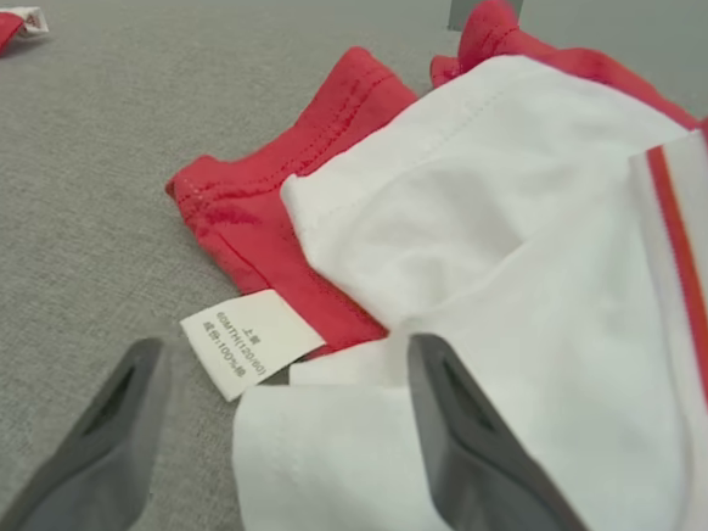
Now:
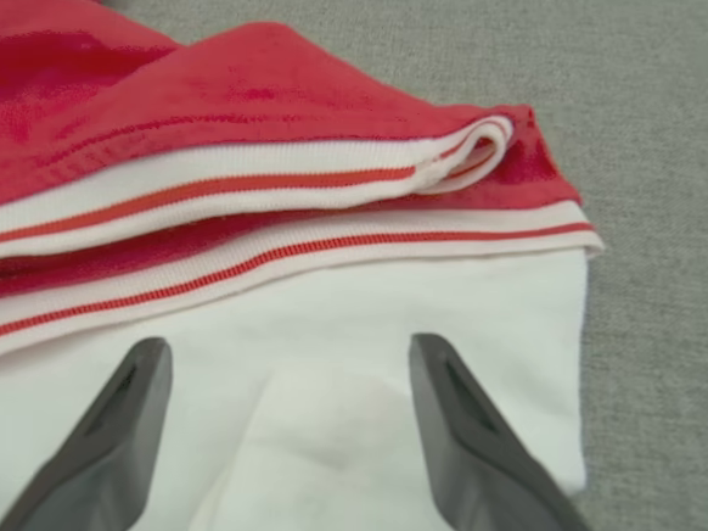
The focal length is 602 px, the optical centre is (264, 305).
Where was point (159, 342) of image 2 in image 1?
on the gripper
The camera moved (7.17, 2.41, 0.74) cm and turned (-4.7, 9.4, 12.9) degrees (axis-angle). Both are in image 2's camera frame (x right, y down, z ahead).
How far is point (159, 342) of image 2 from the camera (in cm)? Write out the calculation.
In image 1: it moves with the camera, so can't triangulate
Depth by eye ≈ 10.2 cm
